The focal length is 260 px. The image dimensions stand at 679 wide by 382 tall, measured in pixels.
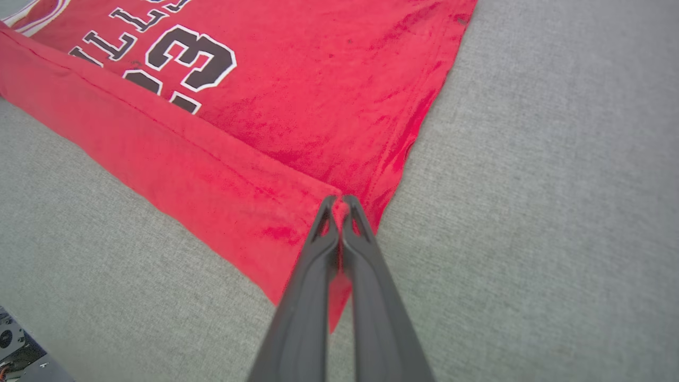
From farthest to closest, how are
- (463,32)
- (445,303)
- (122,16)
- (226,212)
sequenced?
(122,16) → (463,32) → (226,212) → (445,303)

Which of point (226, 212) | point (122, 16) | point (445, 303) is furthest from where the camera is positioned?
point (122, 16)

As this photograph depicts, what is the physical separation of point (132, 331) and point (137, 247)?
0.164ft

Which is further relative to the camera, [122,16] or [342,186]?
[122,16]

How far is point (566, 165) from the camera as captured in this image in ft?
0.49

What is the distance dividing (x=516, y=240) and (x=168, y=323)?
203 millimetres

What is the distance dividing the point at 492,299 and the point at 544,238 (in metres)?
0.04

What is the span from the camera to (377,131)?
163 mm

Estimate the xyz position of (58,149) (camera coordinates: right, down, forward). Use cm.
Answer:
(-21.6, -2.9, 19.0)

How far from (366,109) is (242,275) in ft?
0.42

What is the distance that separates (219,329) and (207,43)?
204mm

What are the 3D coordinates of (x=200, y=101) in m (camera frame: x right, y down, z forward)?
(-0.097, -0.061, 0.182)

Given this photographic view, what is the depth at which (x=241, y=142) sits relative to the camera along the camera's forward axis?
15.9 centimetres

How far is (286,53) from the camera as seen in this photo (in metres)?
0.19

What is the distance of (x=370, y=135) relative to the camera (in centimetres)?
16.3

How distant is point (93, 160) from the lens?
0.18m

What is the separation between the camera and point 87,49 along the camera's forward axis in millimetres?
214

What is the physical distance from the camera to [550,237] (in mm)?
139

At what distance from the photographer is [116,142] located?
18.1 centimetres

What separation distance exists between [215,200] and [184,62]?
0.386 feet

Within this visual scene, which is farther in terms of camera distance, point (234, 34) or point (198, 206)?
point (234, 34)

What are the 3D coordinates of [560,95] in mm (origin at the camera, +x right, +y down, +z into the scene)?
(149, -62, 168)

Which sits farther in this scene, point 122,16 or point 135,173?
point 122,16
